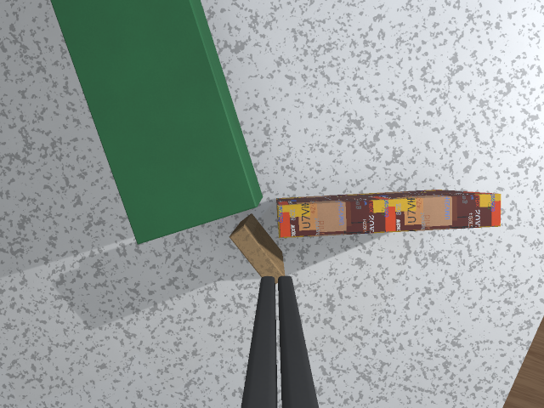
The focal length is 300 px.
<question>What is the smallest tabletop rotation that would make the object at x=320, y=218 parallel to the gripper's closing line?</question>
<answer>2°</answer>
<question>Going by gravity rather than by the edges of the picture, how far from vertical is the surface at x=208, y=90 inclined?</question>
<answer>90°</answer>
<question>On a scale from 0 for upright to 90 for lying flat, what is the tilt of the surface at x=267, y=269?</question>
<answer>90°</answer>
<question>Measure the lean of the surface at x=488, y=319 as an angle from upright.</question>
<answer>90°</answer>
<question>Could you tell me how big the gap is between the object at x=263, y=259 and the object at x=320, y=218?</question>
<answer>0.012 m</answer>
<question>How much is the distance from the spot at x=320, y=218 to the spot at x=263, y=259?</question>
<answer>0.043 m</answer>
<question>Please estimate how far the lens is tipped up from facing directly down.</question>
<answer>5°</answer>
